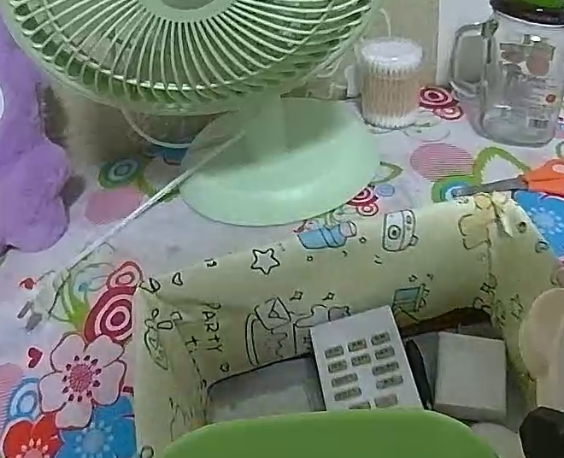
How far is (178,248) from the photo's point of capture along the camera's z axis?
0.40m

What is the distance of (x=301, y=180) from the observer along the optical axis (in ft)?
1.35

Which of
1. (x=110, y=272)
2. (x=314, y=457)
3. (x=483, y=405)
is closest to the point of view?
(x=314, y=457)

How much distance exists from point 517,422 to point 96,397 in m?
0.26

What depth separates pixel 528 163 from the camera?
1.416 ft

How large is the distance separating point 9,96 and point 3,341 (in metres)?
0.19

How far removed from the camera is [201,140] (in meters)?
0.47

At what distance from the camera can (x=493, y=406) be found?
0.24 meters

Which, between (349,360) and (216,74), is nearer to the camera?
(349,360)

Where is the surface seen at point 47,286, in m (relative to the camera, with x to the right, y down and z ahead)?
(-0.186, 0.037, 0.387)

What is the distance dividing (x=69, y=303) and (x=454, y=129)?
37.0 cm

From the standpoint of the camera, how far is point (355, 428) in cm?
10.6

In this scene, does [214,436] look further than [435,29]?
No

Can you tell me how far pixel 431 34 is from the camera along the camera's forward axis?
20.32 inches

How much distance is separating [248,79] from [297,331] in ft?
0.48

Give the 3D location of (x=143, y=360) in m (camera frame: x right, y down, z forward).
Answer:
(-0.059, 0.053, 0.212)

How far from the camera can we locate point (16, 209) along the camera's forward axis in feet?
1.32

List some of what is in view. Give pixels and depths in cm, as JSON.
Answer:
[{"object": "small white block", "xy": [472, 374], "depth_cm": 25.1}, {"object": "yellow cartoon-print box", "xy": [228, 306], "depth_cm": 25.5}]
